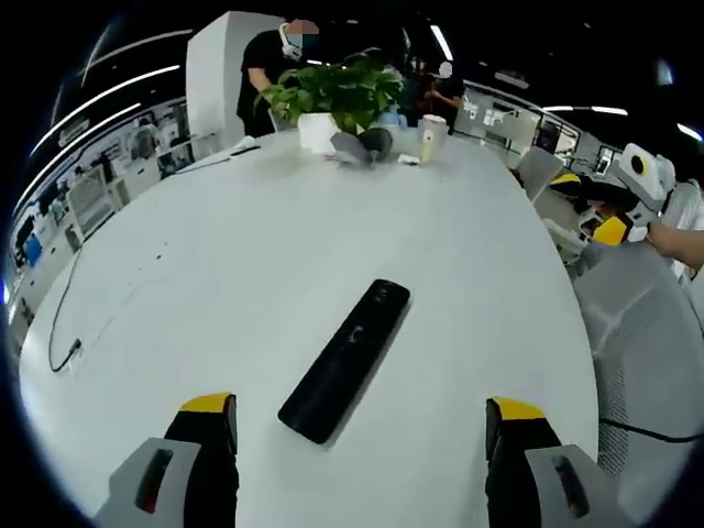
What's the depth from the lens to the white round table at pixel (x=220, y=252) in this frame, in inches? around 10.1 inches
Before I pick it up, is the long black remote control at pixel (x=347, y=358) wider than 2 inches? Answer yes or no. no
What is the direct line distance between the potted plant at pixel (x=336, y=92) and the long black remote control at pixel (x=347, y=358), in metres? around 0.545 metres
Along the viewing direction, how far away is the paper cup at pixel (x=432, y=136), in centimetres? around 48.1 centimetres
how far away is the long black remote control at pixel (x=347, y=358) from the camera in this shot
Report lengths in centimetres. around 16.3 centimetres
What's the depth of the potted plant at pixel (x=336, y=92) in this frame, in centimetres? around 39.5 centimetres
